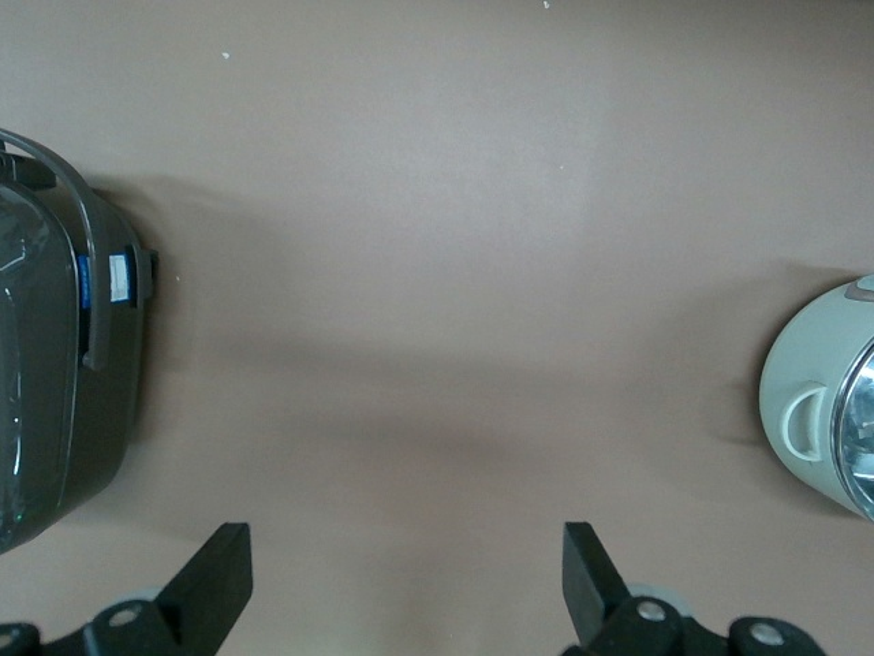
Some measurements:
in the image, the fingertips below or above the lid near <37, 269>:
below
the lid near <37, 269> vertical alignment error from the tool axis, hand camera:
9.1 cm up
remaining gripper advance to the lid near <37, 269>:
27.7 cm
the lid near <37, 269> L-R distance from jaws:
32.3 cm to the left
